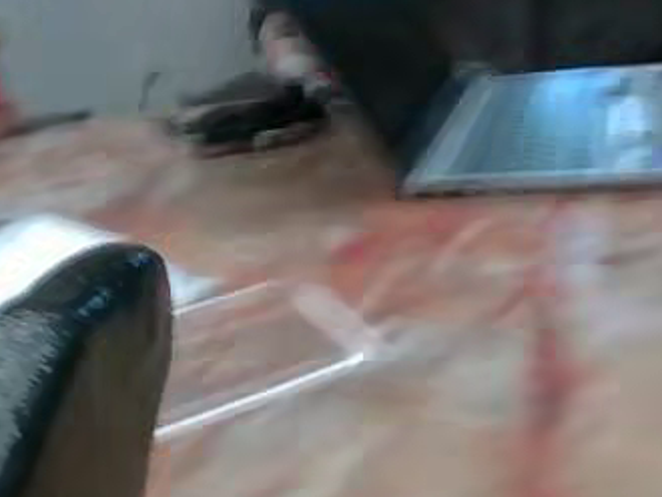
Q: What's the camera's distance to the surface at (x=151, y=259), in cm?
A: about 9.3 centimetres
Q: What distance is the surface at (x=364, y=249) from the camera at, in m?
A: about 0.524 metres
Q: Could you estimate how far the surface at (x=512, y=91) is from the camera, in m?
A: about 0.828 metres
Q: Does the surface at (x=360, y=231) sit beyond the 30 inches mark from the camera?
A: no
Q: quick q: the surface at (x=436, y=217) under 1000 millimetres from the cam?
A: yes
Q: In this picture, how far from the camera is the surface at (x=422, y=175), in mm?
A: about 609 millimetres
